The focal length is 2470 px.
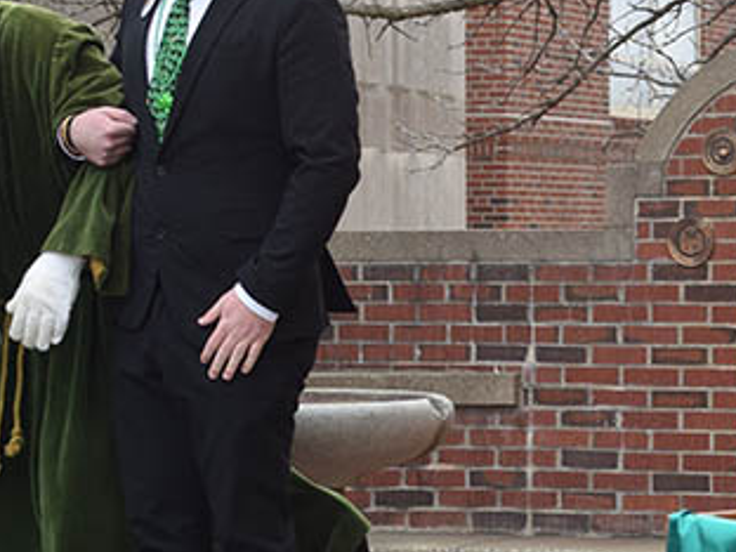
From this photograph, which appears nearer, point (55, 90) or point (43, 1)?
point (55, 90)

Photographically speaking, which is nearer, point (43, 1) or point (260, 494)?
point (260, 494)

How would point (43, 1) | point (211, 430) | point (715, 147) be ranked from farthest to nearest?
1. point (43, 1)
2. point (715, 147)
3. point (211, 430)

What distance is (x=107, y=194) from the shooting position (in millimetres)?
5370

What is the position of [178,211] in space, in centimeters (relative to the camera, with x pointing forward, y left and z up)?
(525, 40, 14)

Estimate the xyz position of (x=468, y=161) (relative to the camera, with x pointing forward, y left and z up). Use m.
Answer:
(20.03, -0.81, 0.92)

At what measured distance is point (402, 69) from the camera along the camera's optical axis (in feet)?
58.7

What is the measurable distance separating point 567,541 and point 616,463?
39 centimetres

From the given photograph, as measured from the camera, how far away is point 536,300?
34.2 feet

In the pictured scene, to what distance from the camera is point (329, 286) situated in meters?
5.42

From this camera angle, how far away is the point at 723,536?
2804 mm

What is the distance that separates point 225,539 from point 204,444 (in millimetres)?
203

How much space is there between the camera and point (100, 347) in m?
5.54

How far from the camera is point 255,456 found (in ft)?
17.0

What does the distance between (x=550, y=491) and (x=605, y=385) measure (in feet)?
1.66

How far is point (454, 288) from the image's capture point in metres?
10.6

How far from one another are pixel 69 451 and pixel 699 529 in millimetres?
2850

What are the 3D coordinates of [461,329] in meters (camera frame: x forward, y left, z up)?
(10.53, -0.40, -0.23)

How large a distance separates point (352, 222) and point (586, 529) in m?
6.69

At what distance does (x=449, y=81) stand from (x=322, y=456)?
39.1 feet

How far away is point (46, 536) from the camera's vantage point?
5.53m

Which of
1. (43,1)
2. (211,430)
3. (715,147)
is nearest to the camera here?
(211,430)

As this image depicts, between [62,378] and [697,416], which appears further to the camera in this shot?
[697,416]
